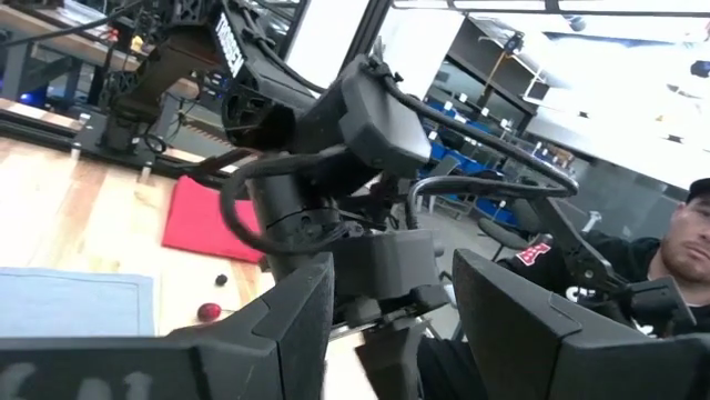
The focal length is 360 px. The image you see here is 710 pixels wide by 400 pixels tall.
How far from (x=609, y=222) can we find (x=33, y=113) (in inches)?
227.24

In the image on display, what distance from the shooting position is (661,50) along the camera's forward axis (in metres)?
4.365

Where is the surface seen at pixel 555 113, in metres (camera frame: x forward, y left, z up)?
(5.359, -2.952, 1.348)

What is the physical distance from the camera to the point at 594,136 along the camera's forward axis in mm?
5052

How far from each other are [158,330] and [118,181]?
1.143ft

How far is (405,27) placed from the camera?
180.97 inches

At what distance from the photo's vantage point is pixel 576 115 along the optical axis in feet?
17.004

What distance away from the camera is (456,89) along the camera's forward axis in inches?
218.95

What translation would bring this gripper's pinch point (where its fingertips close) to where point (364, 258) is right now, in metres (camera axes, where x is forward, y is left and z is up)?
(0.089, 0.007, -0.011)

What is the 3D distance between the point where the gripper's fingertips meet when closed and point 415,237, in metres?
0.093

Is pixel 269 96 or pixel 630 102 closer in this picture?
pixel 269 96

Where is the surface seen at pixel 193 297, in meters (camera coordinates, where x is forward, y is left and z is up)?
(0.431, 0.199, -0.113)

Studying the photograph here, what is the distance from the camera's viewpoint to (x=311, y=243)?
8.90 inches

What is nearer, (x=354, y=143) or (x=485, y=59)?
(x=354, y=143)

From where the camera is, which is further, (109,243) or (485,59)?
(485,59)

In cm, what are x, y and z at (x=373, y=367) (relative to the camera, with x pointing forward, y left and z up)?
(25.3, -1.0, -11.5)

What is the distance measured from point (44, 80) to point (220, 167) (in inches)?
79.67

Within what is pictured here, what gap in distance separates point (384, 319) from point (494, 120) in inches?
235.52

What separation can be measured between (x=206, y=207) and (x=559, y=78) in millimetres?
5925

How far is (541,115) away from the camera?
549.2cm

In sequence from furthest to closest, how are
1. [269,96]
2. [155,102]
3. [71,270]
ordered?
[155,102] → [71,270] → [269,96]

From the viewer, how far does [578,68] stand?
5.080m

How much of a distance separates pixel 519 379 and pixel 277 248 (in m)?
0.178

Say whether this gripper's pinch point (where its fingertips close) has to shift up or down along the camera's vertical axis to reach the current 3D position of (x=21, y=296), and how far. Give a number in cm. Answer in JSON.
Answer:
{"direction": "down", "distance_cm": 6.6}

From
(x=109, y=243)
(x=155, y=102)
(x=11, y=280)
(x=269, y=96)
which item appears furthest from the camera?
(x=155, y=102)

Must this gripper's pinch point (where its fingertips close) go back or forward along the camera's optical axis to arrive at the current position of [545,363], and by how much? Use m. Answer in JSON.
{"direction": "back", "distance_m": 0.047}

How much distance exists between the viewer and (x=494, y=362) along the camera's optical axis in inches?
3.19
